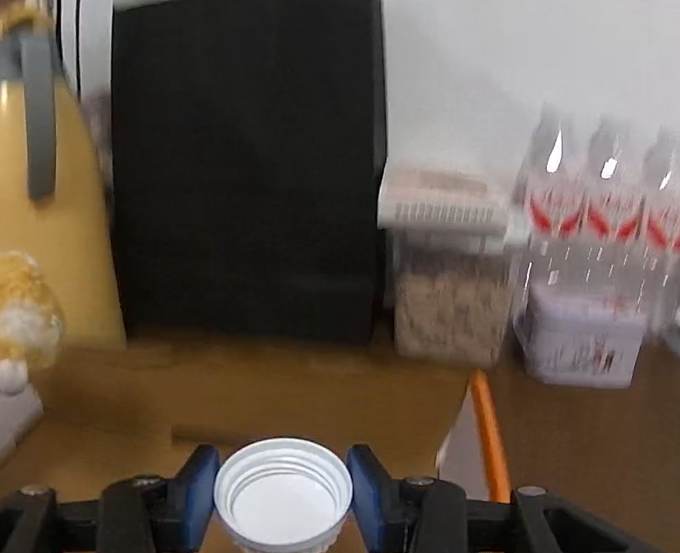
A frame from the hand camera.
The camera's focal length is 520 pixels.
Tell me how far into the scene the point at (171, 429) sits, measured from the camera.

329 millimeters

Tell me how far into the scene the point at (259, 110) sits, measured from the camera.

422 millimeters

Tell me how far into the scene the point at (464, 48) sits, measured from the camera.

474 millimeters

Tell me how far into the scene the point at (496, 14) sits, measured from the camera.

455 millimeters

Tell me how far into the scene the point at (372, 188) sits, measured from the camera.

416 millimeters

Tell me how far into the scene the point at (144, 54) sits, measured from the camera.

426 millimeters

